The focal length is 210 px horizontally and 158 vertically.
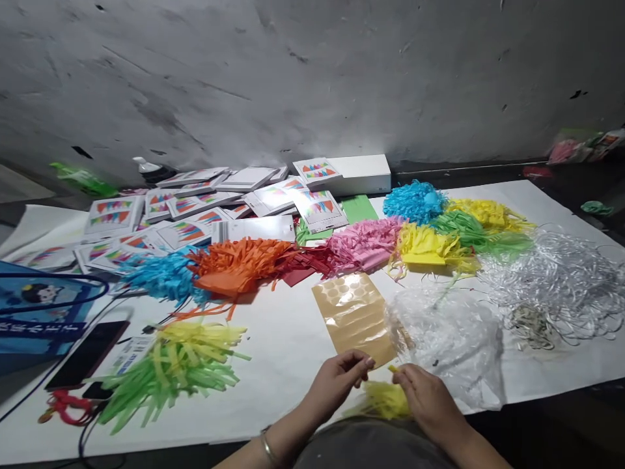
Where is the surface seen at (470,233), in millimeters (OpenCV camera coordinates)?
(504, -4, 556)

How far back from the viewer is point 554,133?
2.107 ft

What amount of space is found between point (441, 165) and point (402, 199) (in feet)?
1.50

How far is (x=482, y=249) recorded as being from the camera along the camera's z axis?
527mm

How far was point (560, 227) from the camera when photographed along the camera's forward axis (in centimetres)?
50.2

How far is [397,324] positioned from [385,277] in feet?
0.55

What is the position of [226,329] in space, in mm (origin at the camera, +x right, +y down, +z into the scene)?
(-206, 321, 631)

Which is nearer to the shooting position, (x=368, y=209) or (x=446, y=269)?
(x=446, y=269)

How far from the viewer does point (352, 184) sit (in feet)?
2.86

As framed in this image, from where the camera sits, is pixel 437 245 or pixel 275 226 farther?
pixel 275 226

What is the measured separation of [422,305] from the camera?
475mm

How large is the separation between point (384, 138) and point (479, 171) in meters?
0.57

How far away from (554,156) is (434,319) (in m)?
1.21

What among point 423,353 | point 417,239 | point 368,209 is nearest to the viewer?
point 423,353

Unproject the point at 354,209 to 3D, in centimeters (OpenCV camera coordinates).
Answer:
(17.3, -14.2, 87.1)

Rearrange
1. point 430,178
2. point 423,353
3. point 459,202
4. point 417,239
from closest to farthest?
point 423,353
point 417,239
point 459,202
point 430,178

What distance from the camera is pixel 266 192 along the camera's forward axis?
939mm

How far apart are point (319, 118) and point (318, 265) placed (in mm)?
760

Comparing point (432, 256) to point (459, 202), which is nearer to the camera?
point (432, 256)

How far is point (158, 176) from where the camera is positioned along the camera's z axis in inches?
47.75

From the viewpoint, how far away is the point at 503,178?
0.76 metres

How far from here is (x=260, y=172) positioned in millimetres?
1091

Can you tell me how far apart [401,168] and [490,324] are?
959mm
